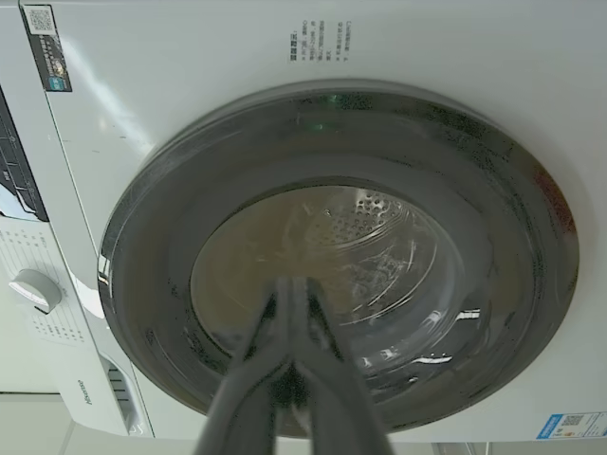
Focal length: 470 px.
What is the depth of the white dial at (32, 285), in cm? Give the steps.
True size ≈ 5.3 cm
Endpoints: (19, 274), (56, 304)
Size in the image = √((56 − 19)² + (304 − 274)²) = 48 px
Distance = focal length × true size / size in the image = 470 × 5.3 / 48 = 51.9 cm
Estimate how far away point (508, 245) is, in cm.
46.0
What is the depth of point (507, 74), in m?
0.39
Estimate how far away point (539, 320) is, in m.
0.53
